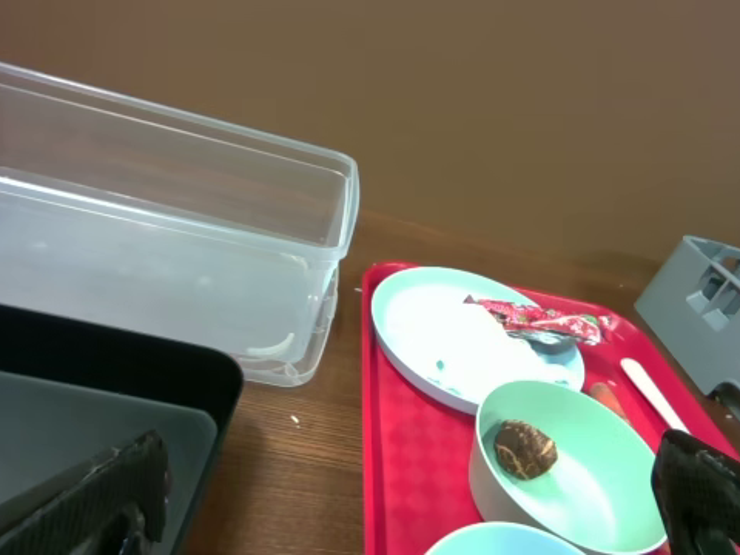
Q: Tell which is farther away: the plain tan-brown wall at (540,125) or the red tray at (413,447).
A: the plain tan-brown wall
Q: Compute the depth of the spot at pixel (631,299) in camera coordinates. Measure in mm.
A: about 586 mm
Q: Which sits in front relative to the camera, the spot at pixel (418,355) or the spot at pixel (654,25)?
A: the spot at pixel (418,355)
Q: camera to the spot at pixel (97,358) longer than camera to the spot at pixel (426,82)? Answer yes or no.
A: no
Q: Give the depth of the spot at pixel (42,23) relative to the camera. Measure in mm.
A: about 516 mm
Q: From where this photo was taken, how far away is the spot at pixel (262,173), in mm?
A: about 445 mm
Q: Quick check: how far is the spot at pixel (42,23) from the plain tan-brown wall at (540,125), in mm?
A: about 518 mm
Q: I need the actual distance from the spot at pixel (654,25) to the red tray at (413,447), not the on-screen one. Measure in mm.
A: about 492 mm
